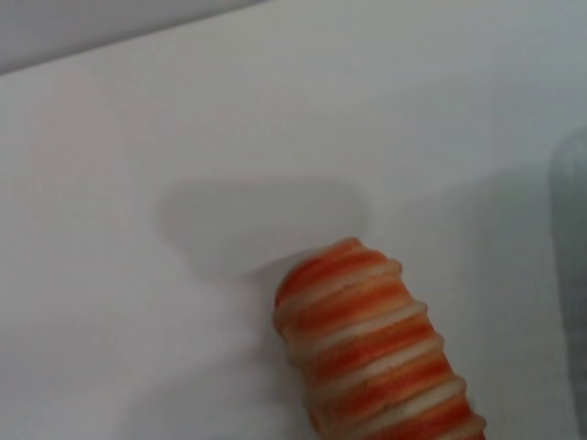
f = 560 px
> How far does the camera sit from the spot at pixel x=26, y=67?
12.7 in
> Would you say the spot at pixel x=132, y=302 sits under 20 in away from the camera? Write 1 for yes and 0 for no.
1
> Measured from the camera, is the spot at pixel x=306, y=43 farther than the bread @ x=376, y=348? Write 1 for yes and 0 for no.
1
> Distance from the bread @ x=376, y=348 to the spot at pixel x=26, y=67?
10.0 in
